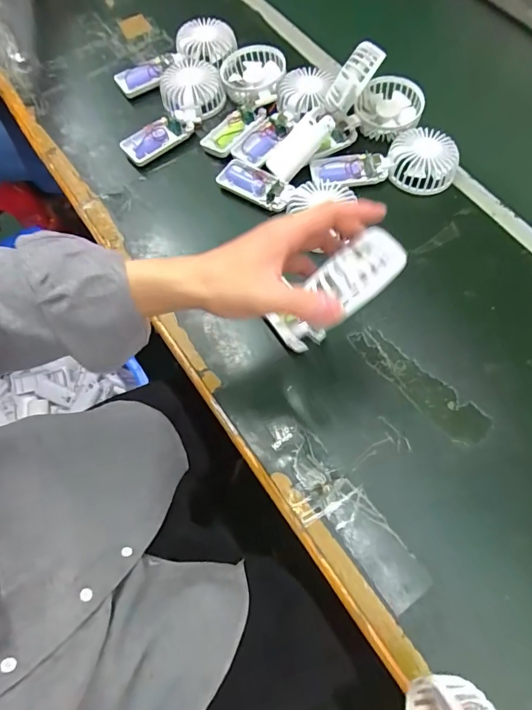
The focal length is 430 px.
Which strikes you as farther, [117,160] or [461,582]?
[117,160]

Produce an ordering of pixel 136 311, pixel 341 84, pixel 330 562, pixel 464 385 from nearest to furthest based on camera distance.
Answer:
pixel 136 311 < pixel 330 562 < pixel 464 385 < pixel 341 84

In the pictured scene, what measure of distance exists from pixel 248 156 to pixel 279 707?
0.650 m

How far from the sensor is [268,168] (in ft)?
1.796

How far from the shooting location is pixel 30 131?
23.64 inches

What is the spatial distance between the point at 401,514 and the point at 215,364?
23.9 centimetres

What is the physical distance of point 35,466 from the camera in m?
0.489

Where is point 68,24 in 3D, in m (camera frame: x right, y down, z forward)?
(-0.306, -0.515, 0.690)

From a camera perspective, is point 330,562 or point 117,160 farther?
point 117,160

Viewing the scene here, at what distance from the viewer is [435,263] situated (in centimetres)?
49.3

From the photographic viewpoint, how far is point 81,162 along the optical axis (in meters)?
0.607

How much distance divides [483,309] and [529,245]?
0.114 m

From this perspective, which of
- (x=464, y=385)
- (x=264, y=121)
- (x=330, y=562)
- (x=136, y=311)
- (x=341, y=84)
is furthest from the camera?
(x=264, y=121)

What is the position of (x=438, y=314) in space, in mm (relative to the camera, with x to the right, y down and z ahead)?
(193, -46, 473)

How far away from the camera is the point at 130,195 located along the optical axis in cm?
55.7

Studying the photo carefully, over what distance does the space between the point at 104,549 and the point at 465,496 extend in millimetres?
365

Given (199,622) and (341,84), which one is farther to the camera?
(341,84)

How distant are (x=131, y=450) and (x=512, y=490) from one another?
1.401ft

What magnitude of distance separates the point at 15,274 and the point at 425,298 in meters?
0.396

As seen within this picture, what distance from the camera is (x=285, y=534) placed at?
0.605m

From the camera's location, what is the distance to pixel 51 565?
402 millimetres

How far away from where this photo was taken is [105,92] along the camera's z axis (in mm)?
637

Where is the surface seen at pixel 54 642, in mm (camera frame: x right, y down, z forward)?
(-176, 240, 377)
